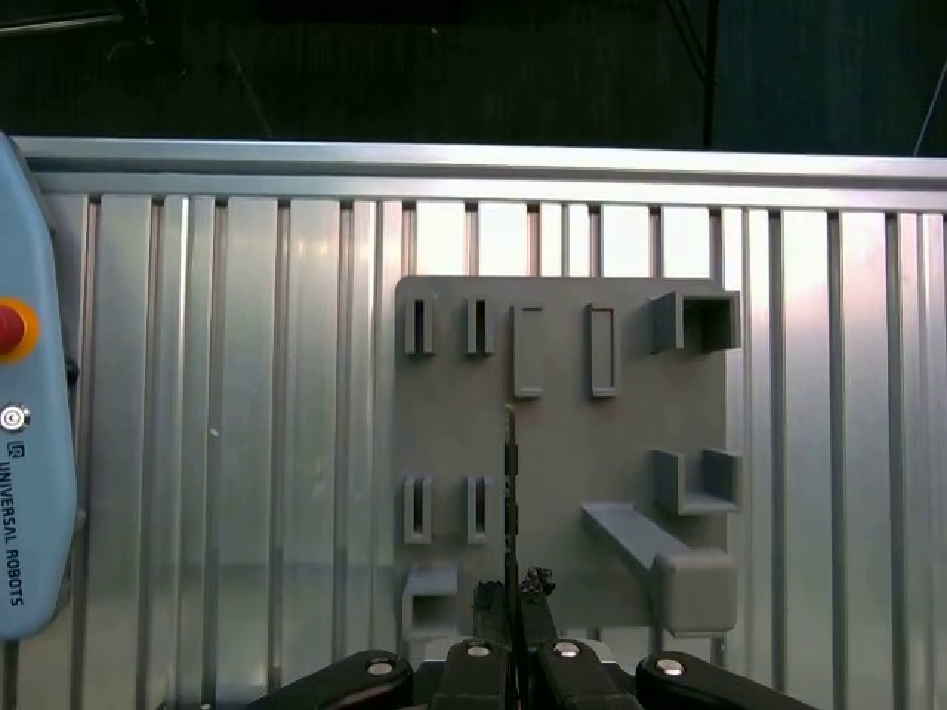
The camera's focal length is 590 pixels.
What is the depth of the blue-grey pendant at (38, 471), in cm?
33.5
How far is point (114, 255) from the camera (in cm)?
36.1
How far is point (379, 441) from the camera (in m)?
0.36
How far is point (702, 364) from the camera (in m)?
0.37
